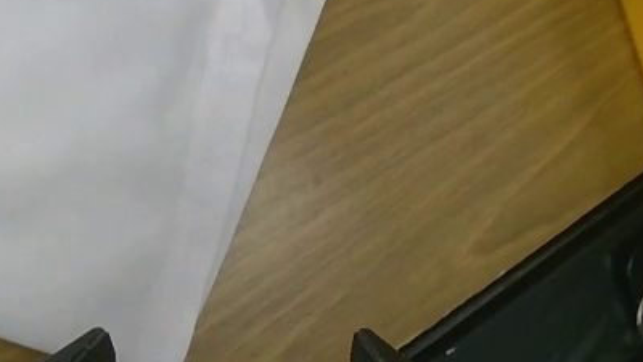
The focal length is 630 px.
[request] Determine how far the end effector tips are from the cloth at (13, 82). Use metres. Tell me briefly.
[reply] Something like 0.097 m.
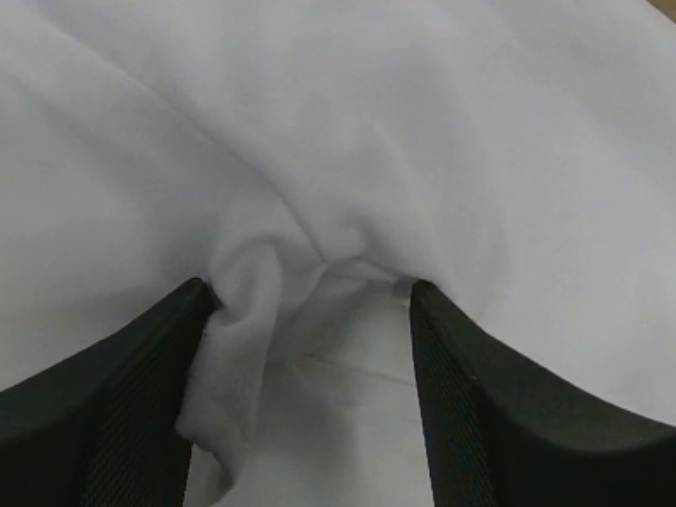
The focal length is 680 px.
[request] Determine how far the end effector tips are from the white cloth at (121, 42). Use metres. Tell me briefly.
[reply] Something like 0.066 m.
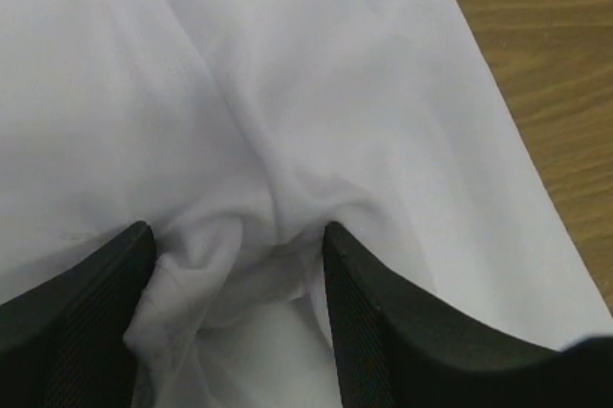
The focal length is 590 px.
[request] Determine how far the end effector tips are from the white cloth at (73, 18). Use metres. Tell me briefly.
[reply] Something like 0.068 m.
